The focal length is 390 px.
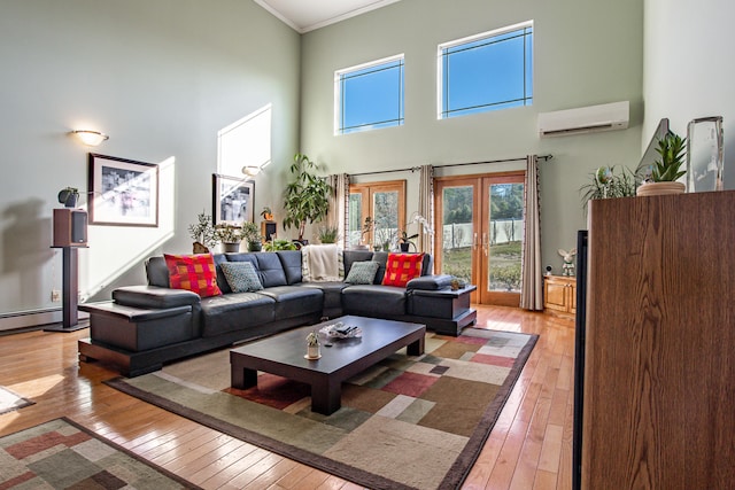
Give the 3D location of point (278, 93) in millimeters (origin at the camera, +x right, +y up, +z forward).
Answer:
(-1751, 2983, 7730)

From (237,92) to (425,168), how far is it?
3.51m

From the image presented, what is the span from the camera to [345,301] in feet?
15.6

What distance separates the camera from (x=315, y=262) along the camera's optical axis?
5.40m

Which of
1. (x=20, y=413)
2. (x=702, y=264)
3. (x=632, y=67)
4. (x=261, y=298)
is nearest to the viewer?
(x=702, y=264)

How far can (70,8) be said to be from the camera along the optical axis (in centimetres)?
464

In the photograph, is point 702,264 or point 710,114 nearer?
point 702,264

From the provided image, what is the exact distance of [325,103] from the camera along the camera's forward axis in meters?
8.04

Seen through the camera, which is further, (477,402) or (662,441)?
(477,402)

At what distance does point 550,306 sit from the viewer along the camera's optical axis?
5.52 m

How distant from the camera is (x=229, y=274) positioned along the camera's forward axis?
428 centimetres

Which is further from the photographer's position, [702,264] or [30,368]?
[30,368]

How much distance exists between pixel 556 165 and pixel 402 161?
2.54m

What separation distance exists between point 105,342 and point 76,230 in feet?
6.29

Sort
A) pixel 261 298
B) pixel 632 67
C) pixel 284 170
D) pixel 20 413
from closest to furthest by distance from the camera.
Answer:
pixel 20 413
pixel 261 298
pixel 632 67
pixel 284 170

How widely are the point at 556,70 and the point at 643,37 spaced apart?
42.4 inches

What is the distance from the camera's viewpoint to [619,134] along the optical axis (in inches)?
213

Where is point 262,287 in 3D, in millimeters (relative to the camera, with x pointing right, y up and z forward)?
(-1234, -499, 4613)

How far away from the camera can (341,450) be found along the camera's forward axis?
1.92 meters

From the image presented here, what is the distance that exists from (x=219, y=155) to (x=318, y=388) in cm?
527

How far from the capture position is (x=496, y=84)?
6414 millimetres

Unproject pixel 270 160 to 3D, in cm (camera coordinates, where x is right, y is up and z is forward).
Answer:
(-186, 163, 755)

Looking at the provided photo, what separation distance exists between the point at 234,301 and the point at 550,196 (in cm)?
470
